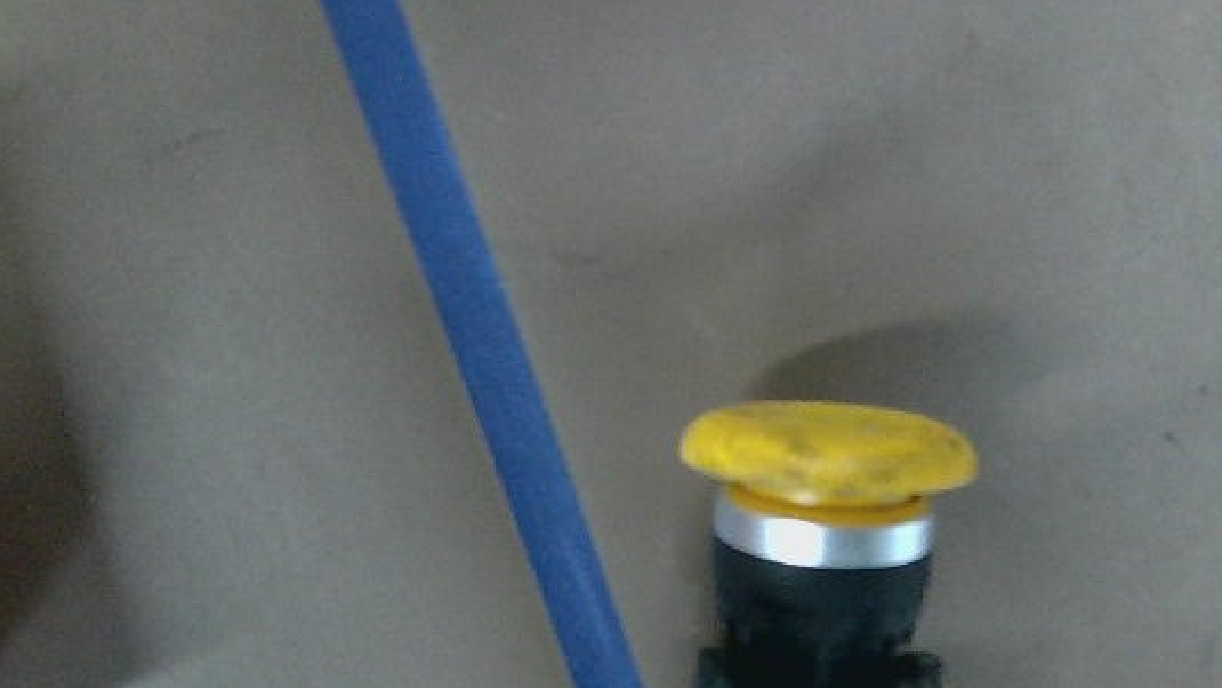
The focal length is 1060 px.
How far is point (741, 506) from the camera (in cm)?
14.1
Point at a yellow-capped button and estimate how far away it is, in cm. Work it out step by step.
Position in the image: (800, 453)
Endpoints: (681, 447), (975, 463)
Apparent span = sqrt((975 - 681)^2 + (463 - 447)^2) = 294 px
Real span: about 4.0 cm
Distance = focal length * real span / apparent span = 1060 * 4.0 / 294 = 14.4 cm
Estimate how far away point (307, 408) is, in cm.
15.2
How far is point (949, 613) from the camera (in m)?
0.170
